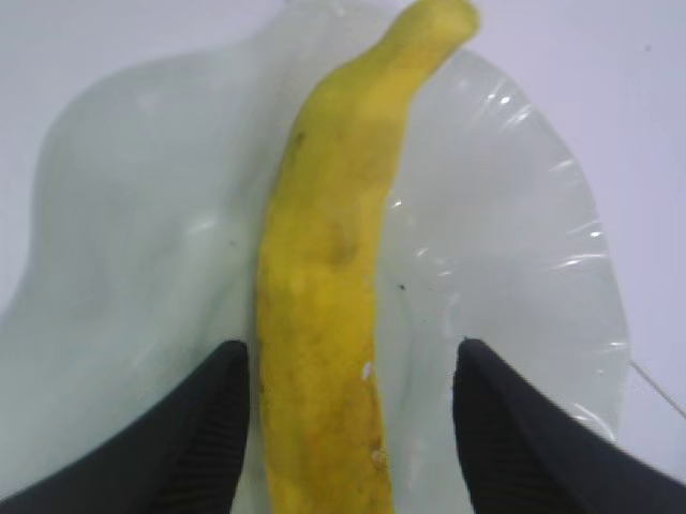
The side-to-side move that centers the gripper on the banana is 8 millimeters to the left.
Ignoring sideways offset, the banana is ahead of the fingertips along the gripper's axis by 22 millimeters.
In the eye-in-hand camera, the up/down gap between the gripper's aim and the banana is 40 millimeters down.
